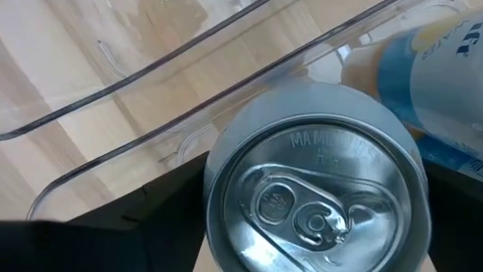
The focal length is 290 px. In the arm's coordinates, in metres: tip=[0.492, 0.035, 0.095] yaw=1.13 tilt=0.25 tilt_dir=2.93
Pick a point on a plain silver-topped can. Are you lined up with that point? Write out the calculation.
Plain silver-topped can: pixel (316, 187)
Spot straight below the gripper: (311, 160)
Error right in the image ≈ 0.000 m
Error up in the image ≈ 0.002 m
Image right, in the arm's axes = (cos(yaw), sin(yaw)) = (cos(1.13), sin(1.13)) = (0.427, 0.904)
Image up, in the arm's axes = (-sin(yaw), cos(yaw)) = (-0.904, 0.427)
Move = error right * image right + error up * image up = 0.000 * (0.427, 0.904) + 0.002 * (-0.904, 0.427) = (-0.002, 0.001) m
Target = tip + move = (0.492, 0.035) + (-0.002, 0.001) = (0.490, 0.036) m
Distance to move = sqrt((-0.002)^2 + 0.001^2) = 0.002 m
Lined up (within 0.02 m)? 0.002 < 0.02, so yes
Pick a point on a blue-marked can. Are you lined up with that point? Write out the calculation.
Blue-marked can: pixel (471, 76)
Spot straight below the gripper: (311, 160)
Error right in the image ≈ 0.053 m
Error up in the image ≈ 0.031 m
Image right, in the arm's axes = (cos(yaw), sin(yaw)) = (cos(1.13), sin(1.13)) = (0.427, 0.904)
Image up, in the arm's axes = (-sin(yaw), cos(yaw)) = (-0.904, 0.427)
Move = error right * image right + error up * image up = 0.053 * (0.427, 0.904) + 0.031 * (-0.904, 0.427) = (-0.005, 0.061) m
Target = tip + move = (0.492, 0.035) + (-0.005, 0.061) = (0.487, 0.096) m
Distance to move = sqrt((-0.005)^2 + 0.061^2) = 0.061 m
Lined up (within 0.02 m)? 0.061 >= 0.02, so no
